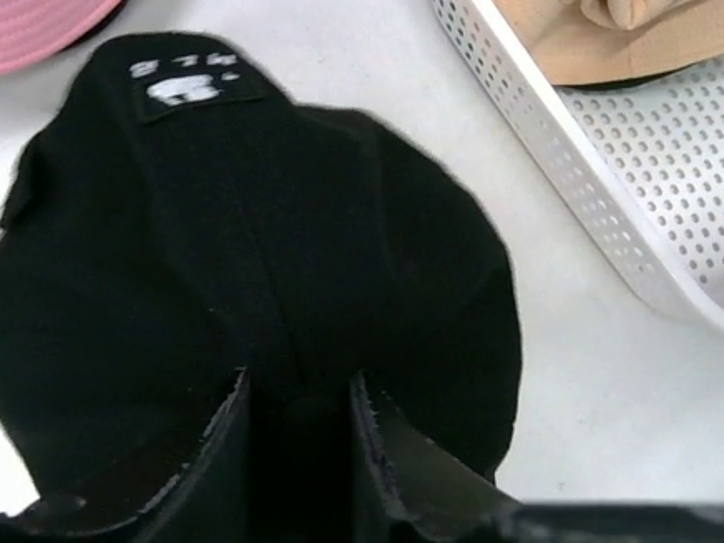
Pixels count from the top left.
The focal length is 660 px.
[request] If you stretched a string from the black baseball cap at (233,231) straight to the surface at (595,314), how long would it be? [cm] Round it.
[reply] Roughly 34 centimeters.
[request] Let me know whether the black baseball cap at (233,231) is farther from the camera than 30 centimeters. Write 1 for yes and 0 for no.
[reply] 0
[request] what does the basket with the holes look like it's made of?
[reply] it looks like it's made of white plastic.
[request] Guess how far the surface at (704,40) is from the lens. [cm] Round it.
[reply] Roughly 41 centimeters.
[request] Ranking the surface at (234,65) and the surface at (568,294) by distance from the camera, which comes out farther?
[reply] The surface at (568,294).
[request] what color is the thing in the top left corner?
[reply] pink
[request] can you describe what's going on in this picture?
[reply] a black fabric item that looks like a cap, with a white design on it, lies on a white surface with the dark gripper fingers over its lower part. at the upper right there's a white basket full of small holes with something tan inside. a bit of something pink pokes in at the top left corner.
